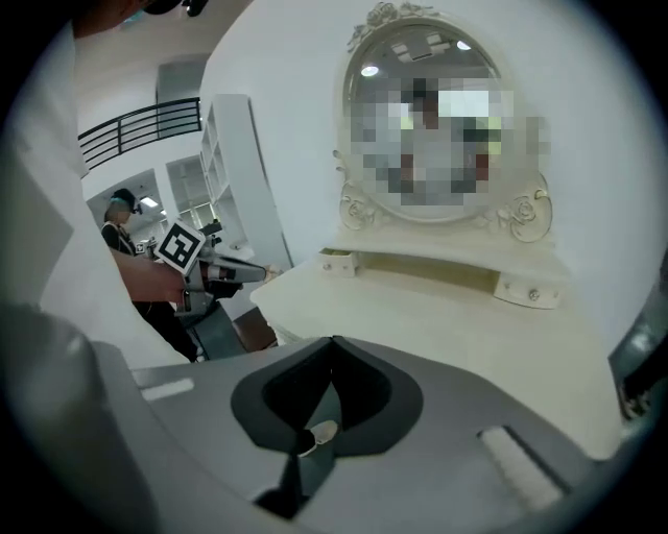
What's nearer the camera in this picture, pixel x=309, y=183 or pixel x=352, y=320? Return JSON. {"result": "pixel x=352, y=320"}
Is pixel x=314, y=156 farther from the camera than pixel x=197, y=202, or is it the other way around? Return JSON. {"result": "pixel x=197, y=202"}
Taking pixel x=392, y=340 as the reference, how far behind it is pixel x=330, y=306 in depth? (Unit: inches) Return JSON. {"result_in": 5.7}
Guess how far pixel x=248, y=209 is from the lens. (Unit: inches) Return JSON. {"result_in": 40.7}
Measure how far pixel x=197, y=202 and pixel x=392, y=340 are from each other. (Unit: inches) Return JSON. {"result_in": 185.9}
